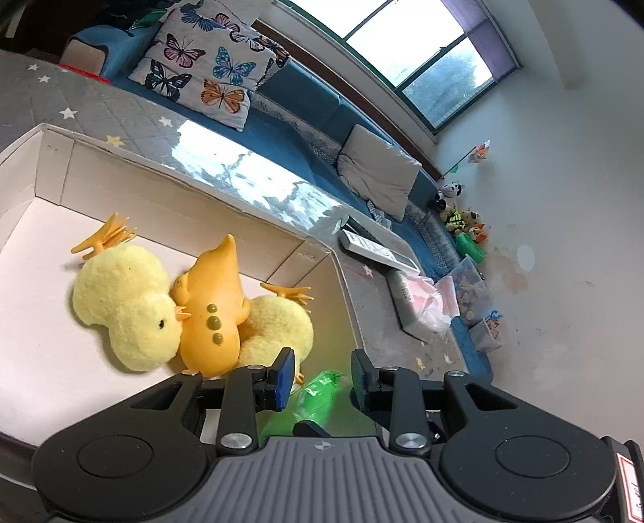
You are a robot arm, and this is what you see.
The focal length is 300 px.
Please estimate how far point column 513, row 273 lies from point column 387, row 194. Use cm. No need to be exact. 107
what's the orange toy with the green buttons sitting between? two fuzzy yellow chicks
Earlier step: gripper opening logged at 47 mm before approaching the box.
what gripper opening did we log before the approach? The logged gripper opening was 47 mm.
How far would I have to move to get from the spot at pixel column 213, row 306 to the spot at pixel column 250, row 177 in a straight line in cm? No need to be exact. 28
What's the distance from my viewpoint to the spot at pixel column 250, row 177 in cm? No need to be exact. 39
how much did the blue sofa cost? Can't tell the sofa's price from a photo.
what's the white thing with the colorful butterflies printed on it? a pillow
